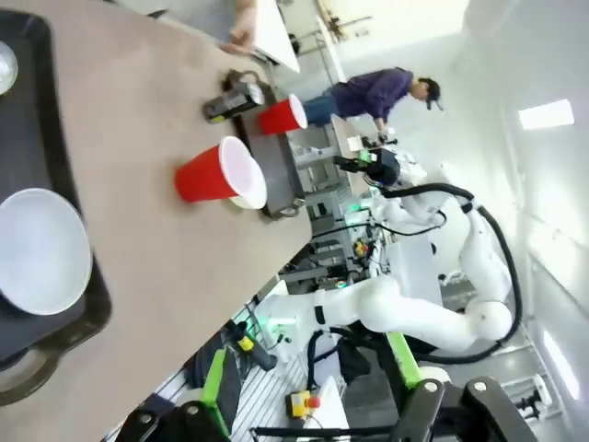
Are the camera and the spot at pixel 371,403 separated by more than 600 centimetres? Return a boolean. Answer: False
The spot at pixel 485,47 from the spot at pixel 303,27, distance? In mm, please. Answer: roughly 2096 millimetres
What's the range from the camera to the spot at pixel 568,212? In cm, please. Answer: Estimated at 236.5 centimetres.
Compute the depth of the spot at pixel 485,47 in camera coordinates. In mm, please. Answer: It's about 2924 millimetres away.
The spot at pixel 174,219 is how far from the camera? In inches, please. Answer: Roughly 23.0 inches from the viewpoint.
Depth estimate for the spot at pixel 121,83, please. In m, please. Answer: Its depth is about 0.475 metres.
